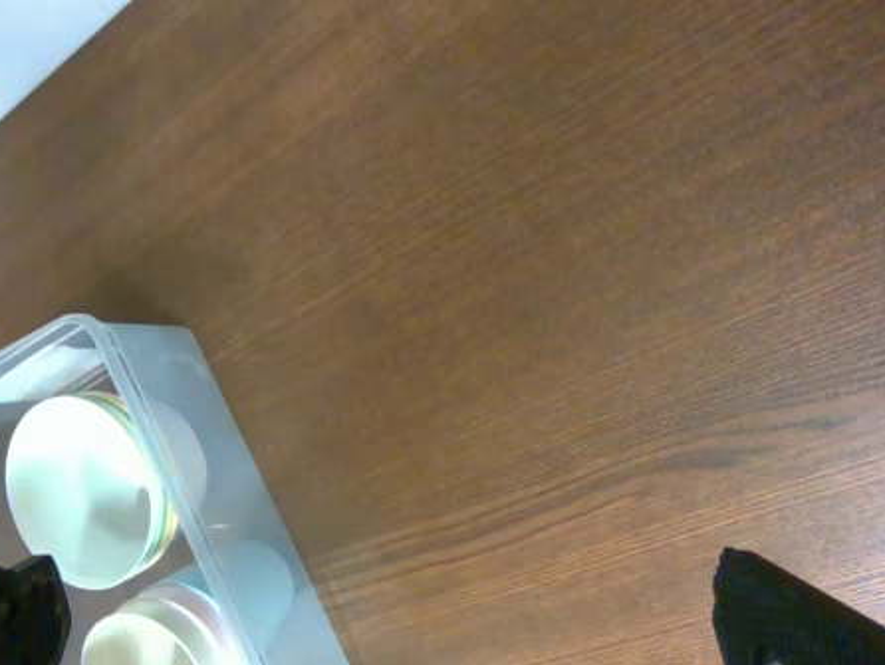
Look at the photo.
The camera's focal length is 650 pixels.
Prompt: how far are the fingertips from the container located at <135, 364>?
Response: roughly 29.5 centimeters

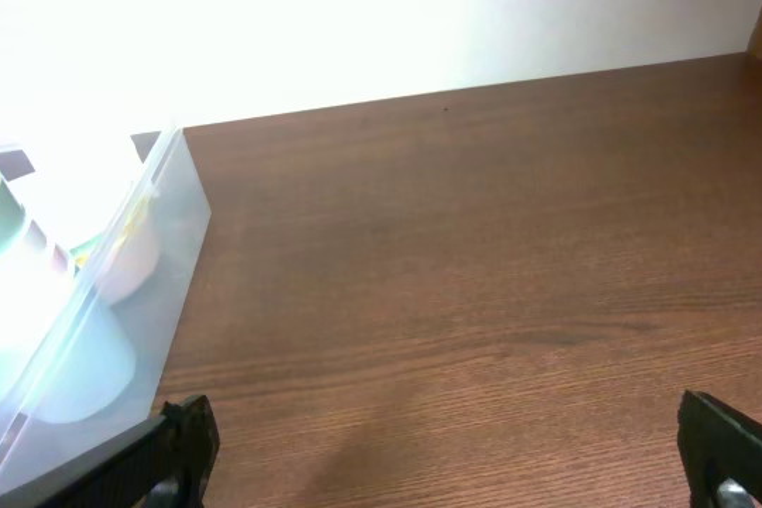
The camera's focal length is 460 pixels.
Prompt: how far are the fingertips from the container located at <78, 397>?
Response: roughly 20.5 centimeters

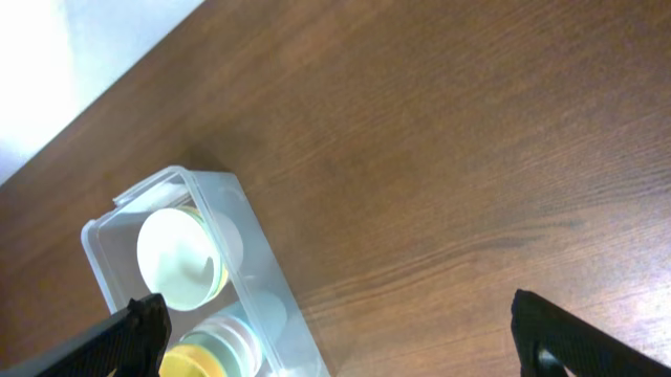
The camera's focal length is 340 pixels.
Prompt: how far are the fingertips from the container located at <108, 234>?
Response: roughly 43.1 centimeters

